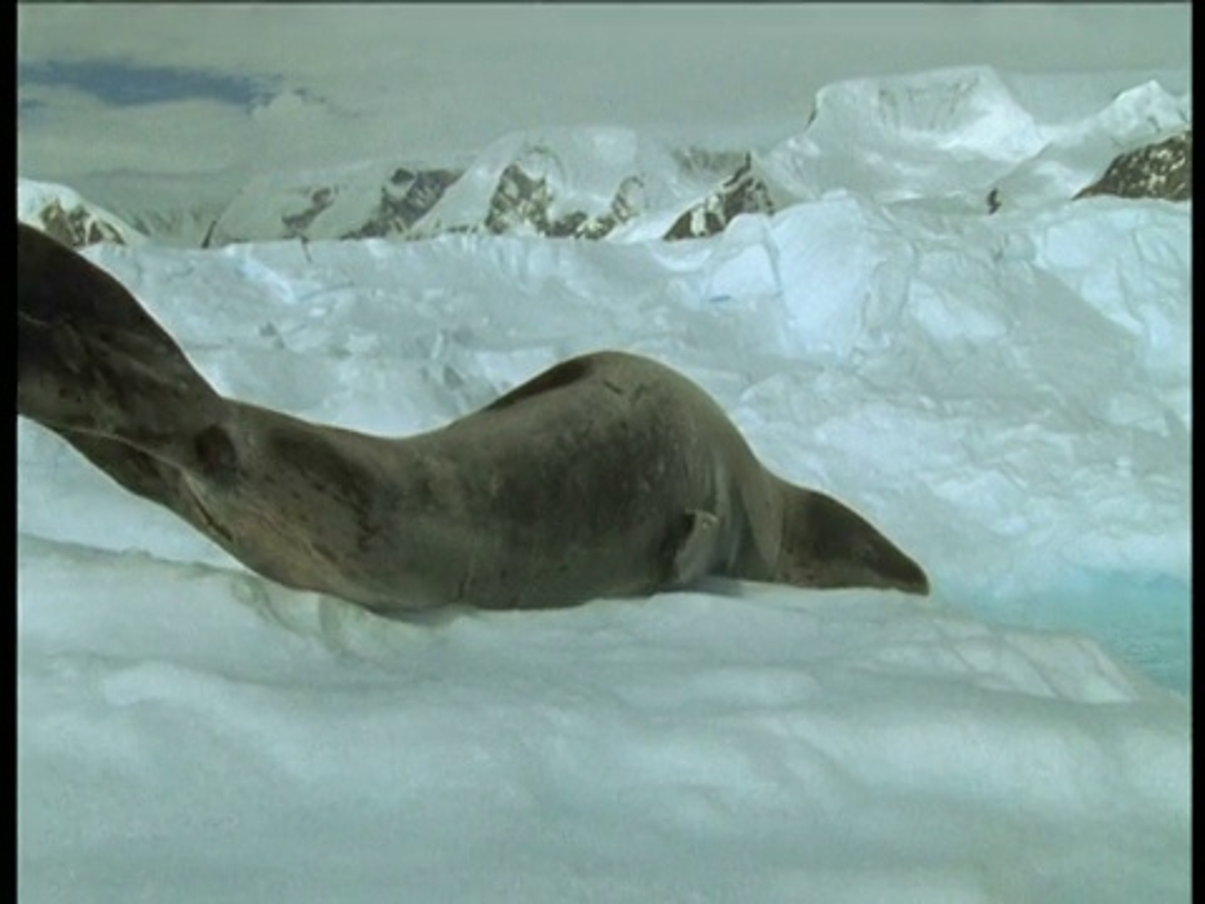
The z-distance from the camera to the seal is 14 ft.
